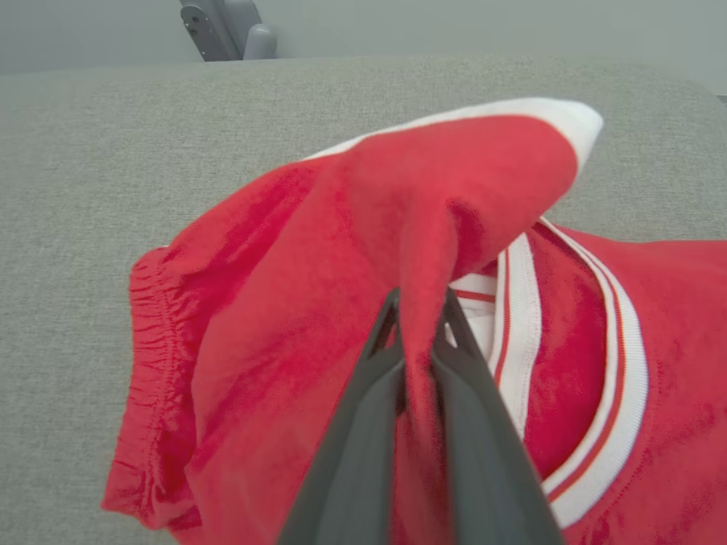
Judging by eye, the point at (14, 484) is 19.0 centimetres from the camera.
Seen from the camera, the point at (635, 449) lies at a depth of 15.1 centimetres.
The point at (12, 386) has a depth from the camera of 20.7 centimetres.
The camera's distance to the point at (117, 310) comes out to 21.9 centimetres.
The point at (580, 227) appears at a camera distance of 21.7 centimetres.
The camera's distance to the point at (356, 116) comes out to 26.0 centimetres.
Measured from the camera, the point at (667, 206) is 21.9 centimetres away.
